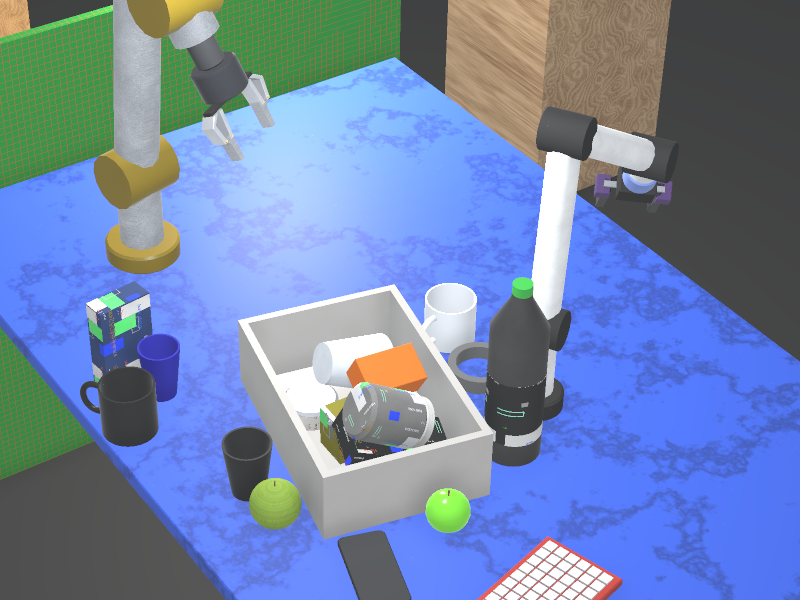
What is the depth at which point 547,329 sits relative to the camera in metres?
2.675

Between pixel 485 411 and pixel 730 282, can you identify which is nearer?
pixel 485 411

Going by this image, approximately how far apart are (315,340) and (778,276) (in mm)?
1708

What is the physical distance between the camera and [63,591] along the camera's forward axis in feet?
11.450

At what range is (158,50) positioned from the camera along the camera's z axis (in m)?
2.929

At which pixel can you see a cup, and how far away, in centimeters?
(161, 363), 284.1 centimeters

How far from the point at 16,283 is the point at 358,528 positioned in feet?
2.694

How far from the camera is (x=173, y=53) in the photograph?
3.423 meters

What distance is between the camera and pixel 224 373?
295.7cm

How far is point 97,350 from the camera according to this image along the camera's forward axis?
2.863 metres

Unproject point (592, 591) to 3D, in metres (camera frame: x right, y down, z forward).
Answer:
(0.266, 0.402, 2.573)

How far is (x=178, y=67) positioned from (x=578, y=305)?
89.7cm

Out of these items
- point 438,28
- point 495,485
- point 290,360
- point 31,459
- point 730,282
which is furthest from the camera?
point 438,28

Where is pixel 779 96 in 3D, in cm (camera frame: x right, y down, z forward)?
(100.7, -54.0, 494.8)

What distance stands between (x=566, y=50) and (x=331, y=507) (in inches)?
75.74

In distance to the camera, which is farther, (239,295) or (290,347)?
(239,295)

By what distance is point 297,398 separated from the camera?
9.362ft

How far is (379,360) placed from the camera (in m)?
2.773

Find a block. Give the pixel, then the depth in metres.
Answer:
[389, 369], 2.771 metres
